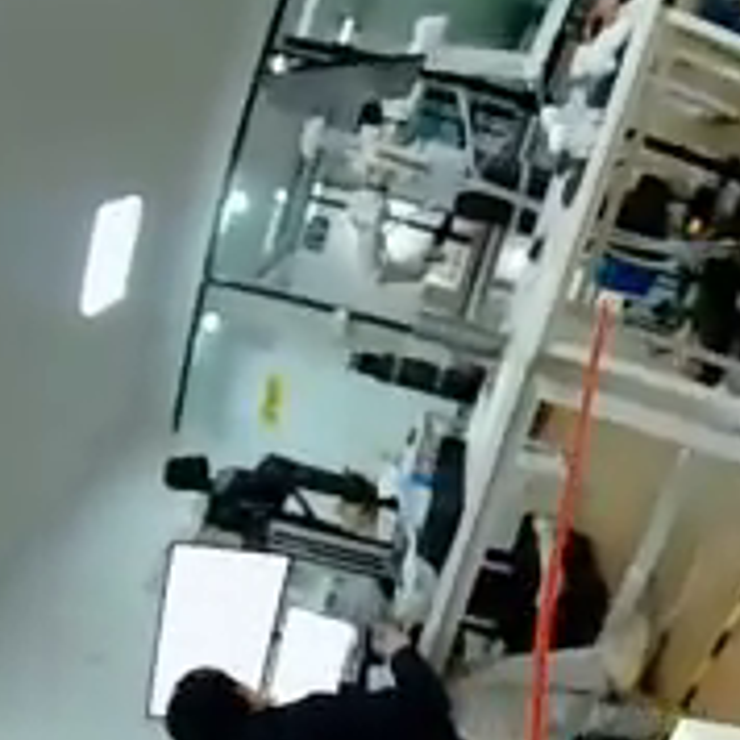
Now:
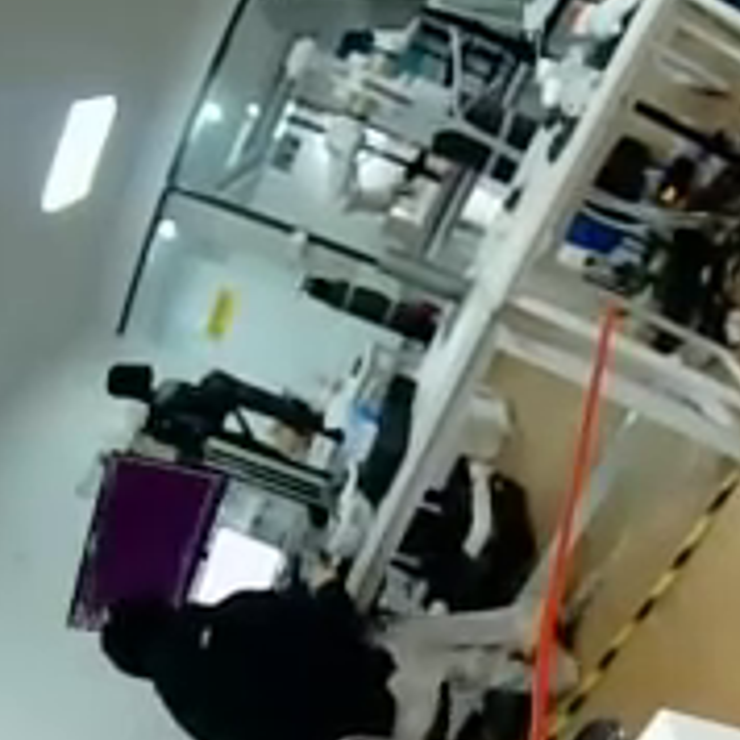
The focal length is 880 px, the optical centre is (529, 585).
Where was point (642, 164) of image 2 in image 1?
[665, 200]
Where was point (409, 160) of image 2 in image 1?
[435, 225]
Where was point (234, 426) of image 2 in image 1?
[296, 507]
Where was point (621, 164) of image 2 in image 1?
[643, 202]
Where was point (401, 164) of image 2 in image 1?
[427, 230]
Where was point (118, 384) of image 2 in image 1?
[176, 477]
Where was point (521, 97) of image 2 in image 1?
[535, 148]
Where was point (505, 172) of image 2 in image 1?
[527, 224]
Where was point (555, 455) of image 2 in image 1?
[615, 500]
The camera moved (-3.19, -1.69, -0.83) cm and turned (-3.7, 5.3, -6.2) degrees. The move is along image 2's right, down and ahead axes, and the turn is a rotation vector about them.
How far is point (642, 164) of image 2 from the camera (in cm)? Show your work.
Match in image 1: (665, 200)
Lens distortion: too large to triangulate
Depth ≈ 293.9 cm
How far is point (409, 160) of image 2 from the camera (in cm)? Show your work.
Match in image 1: (435, 225)
Lens distortion: too large to triangulate
Depth ≈ 298.6 cm
